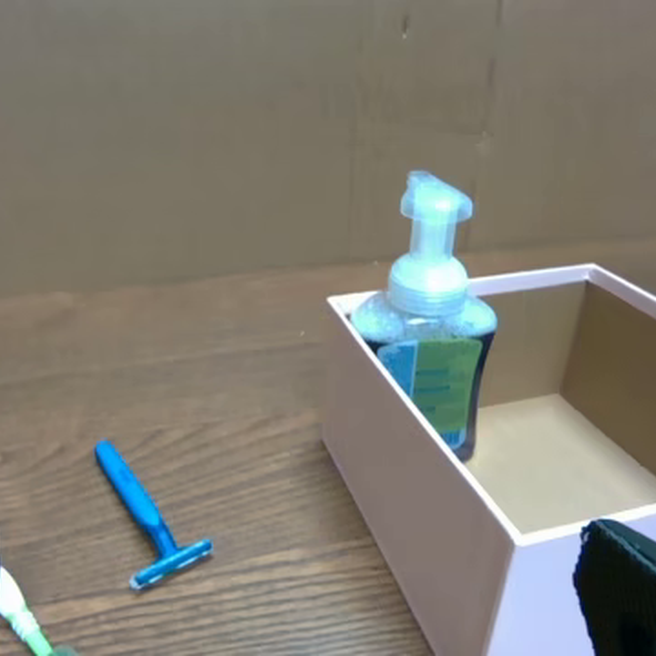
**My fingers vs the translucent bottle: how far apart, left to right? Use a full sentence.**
Seen from the wrist camera, the translucent bottle is offset from the fingertips by 7.0cm to the right.

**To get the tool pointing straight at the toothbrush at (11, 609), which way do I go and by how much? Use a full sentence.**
To aim the arm at the toothbrush at (11, 609), jog it 12.7cm to the left and 16.0cm down.

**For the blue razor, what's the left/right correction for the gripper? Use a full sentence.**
With respect to the gripper tips, the lateral displacement of the blue razor is 5.7cm to the left.

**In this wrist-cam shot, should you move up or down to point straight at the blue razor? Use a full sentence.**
In the gripper's camera frame, the direction toward the blue razor is down.

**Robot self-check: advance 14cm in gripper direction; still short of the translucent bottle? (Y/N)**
Y

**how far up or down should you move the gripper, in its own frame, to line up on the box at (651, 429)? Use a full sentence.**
The gripper's vertical error to the box at (651, 429), expressed in its own frame, is 14.2cm down.

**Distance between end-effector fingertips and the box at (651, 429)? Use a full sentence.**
Measured from the fingertips, the box is 34.8cm away.

